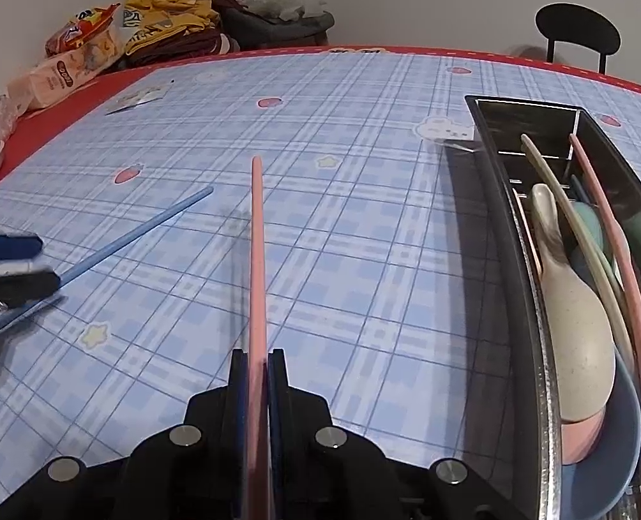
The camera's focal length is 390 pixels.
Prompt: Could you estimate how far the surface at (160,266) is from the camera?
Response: Relative to the camera, the surface at (160,266) sits at a depth of 216 mm.

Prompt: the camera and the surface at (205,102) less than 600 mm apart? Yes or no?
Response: yes

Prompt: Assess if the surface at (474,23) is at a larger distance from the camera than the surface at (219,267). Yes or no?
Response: yes

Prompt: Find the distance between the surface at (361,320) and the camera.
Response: From where the picture was taken, the surface at (361,320) is about 176 mm away.

